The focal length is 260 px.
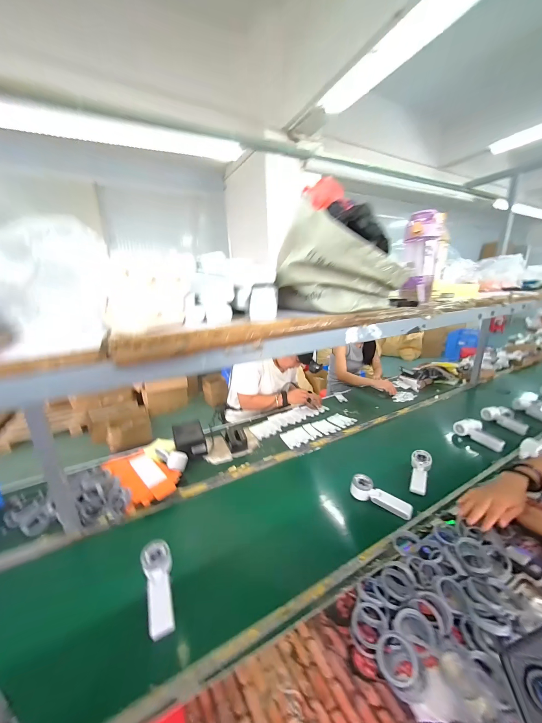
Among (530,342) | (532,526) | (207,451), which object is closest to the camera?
(532,526)

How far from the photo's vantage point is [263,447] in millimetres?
1019

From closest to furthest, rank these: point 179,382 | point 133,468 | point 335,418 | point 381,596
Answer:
point 381,596, point 133,468, point 335,418, point 179,382

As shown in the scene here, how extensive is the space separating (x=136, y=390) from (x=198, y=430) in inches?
77.92

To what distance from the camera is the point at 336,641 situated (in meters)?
0.463

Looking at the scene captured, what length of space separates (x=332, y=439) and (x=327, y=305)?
2.474ft

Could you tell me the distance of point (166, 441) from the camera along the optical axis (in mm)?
1055

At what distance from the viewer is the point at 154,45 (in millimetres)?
1450

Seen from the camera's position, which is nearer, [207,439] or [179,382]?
[207,439]

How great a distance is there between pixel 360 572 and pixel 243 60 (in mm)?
2940

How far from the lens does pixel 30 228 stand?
1.043 feet

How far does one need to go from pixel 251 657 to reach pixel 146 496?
47.8cm

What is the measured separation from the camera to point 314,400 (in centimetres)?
131.6

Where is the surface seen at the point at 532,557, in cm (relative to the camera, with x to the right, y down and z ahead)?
(58.0, 43.6, 57.3)

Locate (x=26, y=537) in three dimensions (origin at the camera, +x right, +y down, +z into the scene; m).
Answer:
(-0.656, 0.473, 0.693)

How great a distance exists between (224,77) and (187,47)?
322mm

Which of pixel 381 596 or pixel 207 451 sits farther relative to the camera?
pixel 207 451

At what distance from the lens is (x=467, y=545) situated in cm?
59.7

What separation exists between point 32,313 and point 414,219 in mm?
717

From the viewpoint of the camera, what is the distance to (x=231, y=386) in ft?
4.353

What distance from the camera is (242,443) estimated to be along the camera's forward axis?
981 millimetres

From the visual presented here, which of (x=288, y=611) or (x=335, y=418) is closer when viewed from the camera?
(x=288, y=611)

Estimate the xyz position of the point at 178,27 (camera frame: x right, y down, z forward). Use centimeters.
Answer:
(-53.5, -193.0, 149.0)
